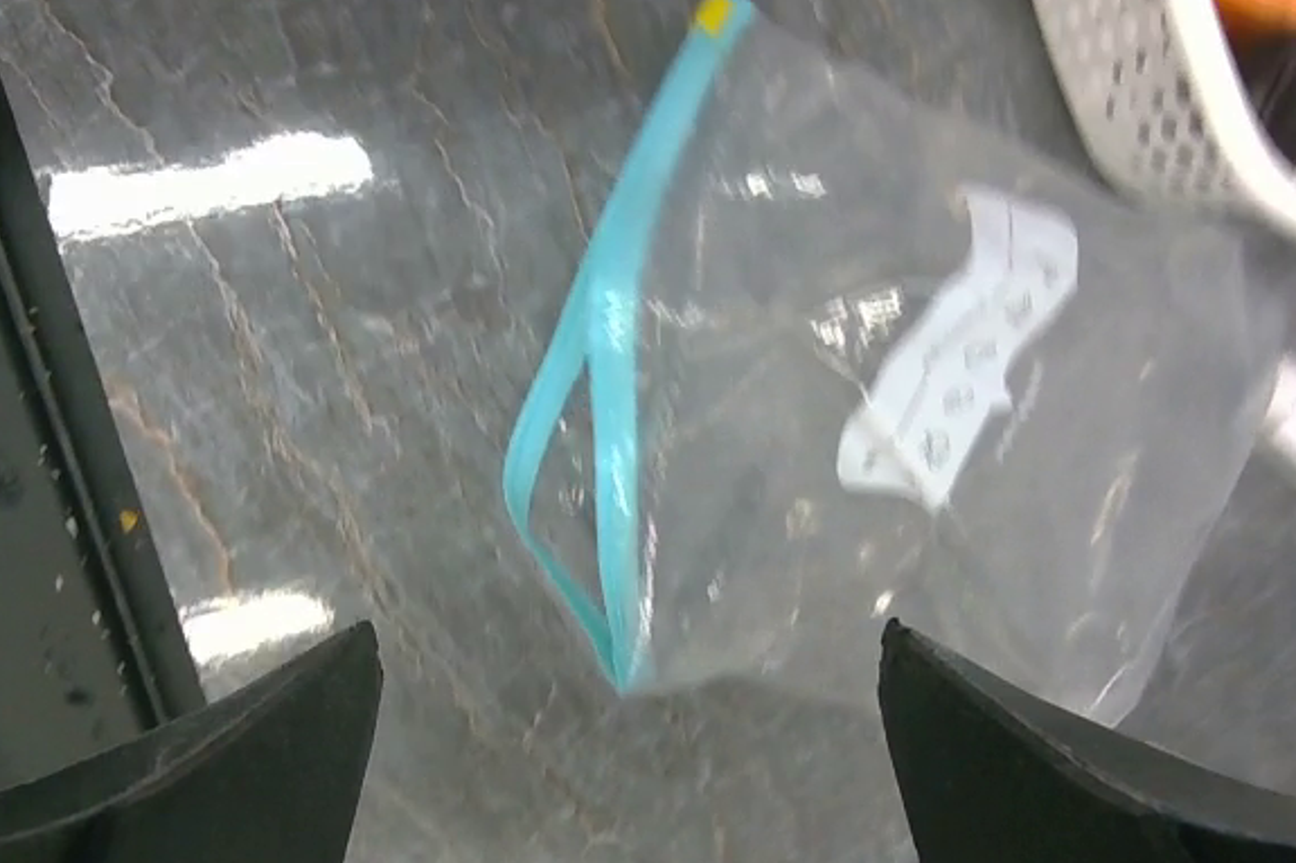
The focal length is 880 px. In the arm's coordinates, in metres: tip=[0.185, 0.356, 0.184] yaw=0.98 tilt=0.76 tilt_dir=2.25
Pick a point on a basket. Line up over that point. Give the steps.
Basket: pixel (1141, 52)
Spot straight below the gripper: (500, 520)
Error right in the picture ≈ 0.205 m
Error up in the picture ≈ 0.153 m
Picture right, in the arm's axes = (cos(yaw), sin(yaw)) = (cos(0.98), sin(0.98)) = (0.557, 0.830)
Picture up, in the arm's axes = (-sin(yaw), cos(yaw)) = (-0.830, 0.557)
Move = error right × picture right + error up × picture up = 0.205 × (0.557, 0.830) + 0.153 × (-0.830, 0.557) = (-0.013, 0.255) m
Goal = tip + move = (0.185, 0.356) + (-0.013, 0.255) = (0.172, 0.611) m
Length of the move = √((-0.013)² + 0.255²) = 0.255 m
Lined up before the move (within 0.02 m)? 0.255 ≥ 0.02, so no
